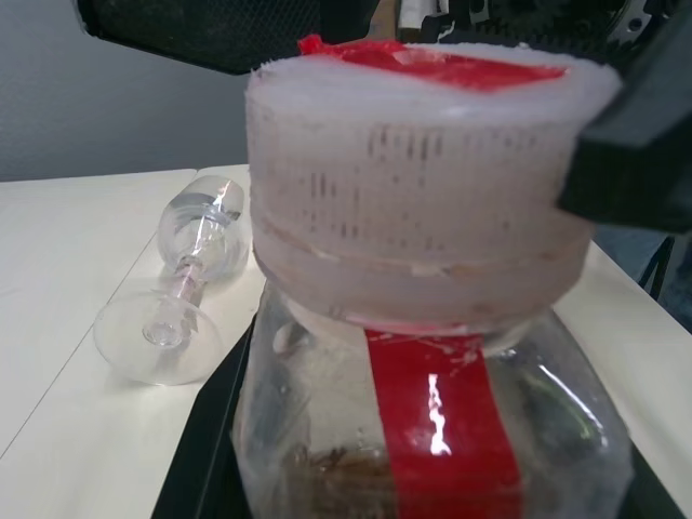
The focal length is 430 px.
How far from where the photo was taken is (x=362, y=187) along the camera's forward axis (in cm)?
6.6

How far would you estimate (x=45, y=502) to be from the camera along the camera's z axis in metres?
0.204

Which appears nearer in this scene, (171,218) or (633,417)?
(633,417)

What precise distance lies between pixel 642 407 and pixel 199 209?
329mm

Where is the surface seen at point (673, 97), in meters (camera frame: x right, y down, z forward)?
(0.040, -0.021, 0.053)

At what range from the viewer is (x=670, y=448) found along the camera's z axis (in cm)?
20.3

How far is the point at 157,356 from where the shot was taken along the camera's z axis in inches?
10.50

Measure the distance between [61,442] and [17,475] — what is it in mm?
21

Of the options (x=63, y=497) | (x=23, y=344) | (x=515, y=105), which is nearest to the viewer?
(x=515, y=105)

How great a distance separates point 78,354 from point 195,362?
0.286 feet

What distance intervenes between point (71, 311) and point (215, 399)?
315mm

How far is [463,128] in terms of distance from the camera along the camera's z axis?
6.0 cm

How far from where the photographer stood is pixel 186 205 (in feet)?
1.176

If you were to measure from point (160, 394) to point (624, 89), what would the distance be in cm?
26.2

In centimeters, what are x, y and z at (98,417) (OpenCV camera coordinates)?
(-14.0, 8.7, 24.1)

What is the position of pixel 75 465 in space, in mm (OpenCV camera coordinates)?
(-139, 103, 218)

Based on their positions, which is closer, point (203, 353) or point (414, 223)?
point (414, 223)

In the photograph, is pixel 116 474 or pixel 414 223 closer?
pixel 414 223

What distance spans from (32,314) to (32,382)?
8.0cm

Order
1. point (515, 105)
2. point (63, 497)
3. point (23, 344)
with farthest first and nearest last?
point (23, 344)
point (63, 497)
point (515, 105)

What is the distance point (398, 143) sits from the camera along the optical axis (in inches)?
2.44

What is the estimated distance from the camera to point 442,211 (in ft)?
0.214

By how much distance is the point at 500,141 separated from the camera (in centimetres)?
6.1
